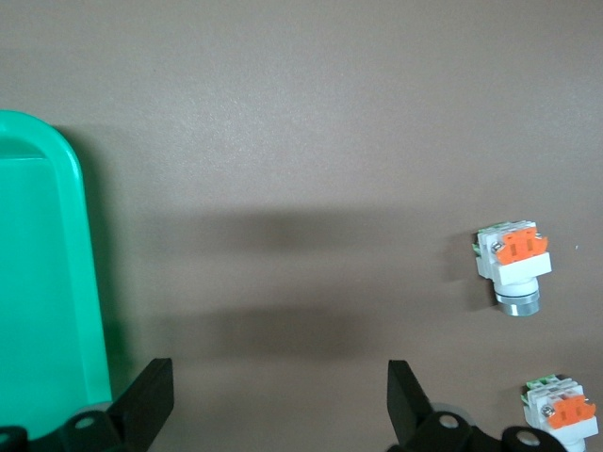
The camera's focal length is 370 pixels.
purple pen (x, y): Purple pen not found
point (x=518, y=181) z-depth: 26.3 cm
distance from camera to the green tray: 23.6 cm
